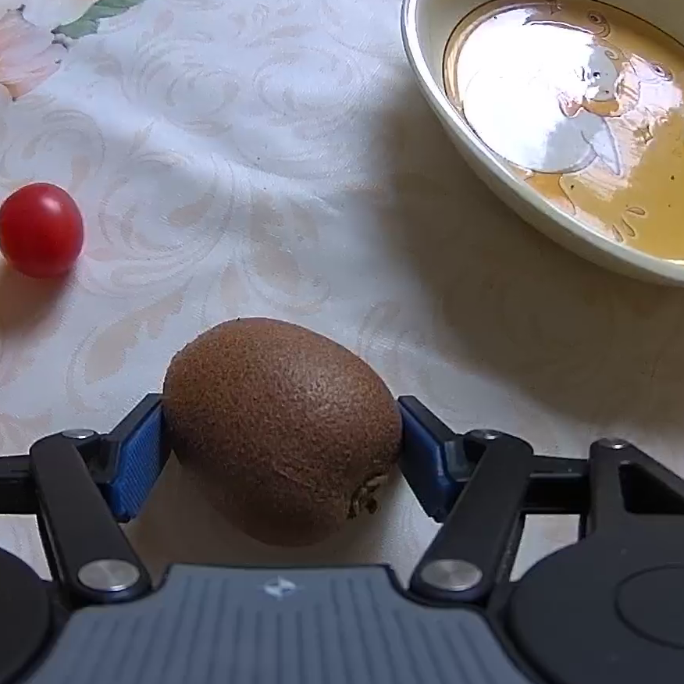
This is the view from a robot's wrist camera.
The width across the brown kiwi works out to 4.4 cm.
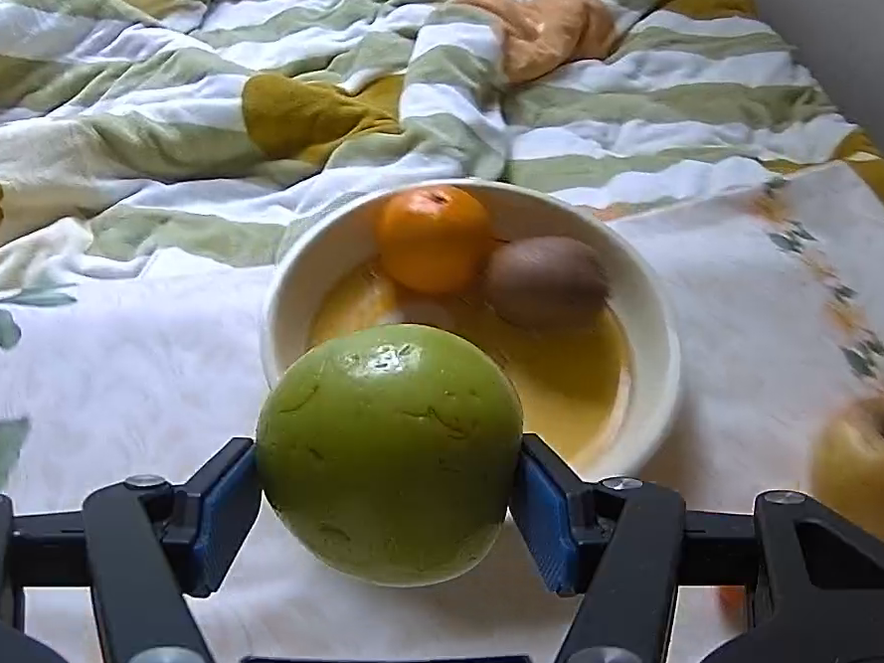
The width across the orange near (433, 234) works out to 5.6 cm.
